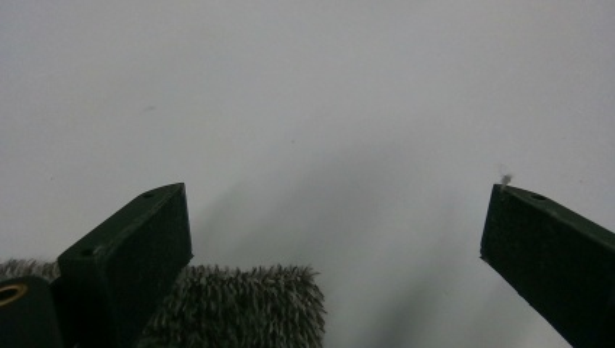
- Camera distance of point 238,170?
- 15.0 cm.
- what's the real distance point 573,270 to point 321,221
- 8.6 cm.
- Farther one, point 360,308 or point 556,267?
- Point 360,308.
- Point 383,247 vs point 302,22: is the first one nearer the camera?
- Yes.
